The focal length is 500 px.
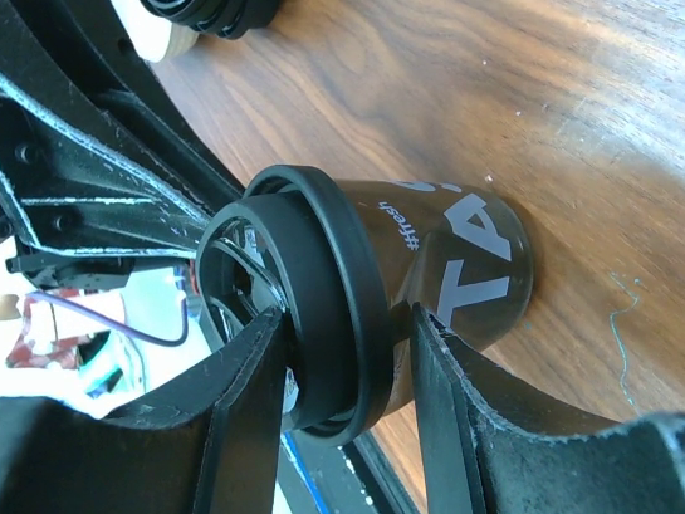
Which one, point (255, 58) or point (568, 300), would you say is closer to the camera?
point (568, 300)

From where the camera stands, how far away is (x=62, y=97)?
15.0cm

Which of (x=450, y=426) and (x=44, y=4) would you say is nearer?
(x=450, y=426)

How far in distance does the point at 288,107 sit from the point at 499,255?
20.8 centimetres

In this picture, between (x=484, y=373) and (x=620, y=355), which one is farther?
(x=620, y=355)

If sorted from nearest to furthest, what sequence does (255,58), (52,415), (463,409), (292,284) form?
(52,415)
(463,409)
(292,284)
(255,58)

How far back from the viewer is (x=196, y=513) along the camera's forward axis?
62mm

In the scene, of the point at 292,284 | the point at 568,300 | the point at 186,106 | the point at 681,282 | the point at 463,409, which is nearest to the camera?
the point at 463,409

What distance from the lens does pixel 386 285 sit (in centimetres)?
12.9

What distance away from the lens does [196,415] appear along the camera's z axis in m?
0.068

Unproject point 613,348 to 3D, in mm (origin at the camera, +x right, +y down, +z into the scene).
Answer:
(94, 32, 168)

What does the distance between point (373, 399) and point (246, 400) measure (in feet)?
0.178

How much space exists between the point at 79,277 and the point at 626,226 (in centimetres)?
19.1

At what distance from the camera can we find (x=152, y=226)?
0.167m

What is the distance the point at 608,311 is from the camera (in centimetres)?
16.8

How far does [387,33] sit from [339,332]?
17.4cm

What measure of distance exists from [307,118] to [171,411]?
10.30 inches

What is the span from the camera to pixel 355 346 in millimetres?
129

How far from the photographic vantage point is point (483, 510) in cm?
6.2

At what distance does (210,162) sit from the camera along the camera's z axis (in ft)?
0.634

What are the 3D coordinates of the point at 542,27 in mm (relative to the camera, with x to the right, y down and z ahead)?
(72, -82, 174)

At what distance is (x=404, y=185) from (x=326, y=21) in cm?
16.6

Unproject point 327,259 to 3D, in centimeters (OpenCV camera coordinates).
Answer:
(-0.4, 0.1, 12.7)
